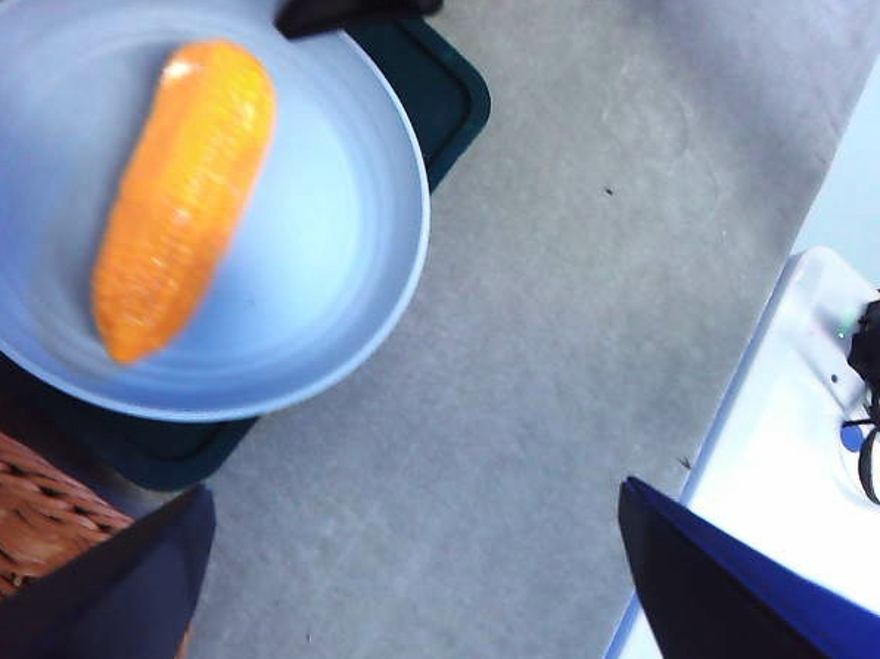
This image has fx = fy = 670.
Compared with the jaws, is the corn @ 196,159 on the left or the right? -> Left, I think.
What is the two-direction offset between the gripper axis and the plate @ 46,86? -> Go 0.165 meters left and 0.071 meters up.
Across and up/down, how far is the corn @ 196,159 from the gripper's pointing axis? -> You'd move 0.087 meters left and 0.045 meters up.
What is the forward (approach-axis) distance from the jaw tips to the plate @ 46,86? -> Something like 0.211 meters.
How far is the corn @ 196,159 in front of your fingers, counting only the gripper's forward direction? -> 0.162 meters in the pointing direction.
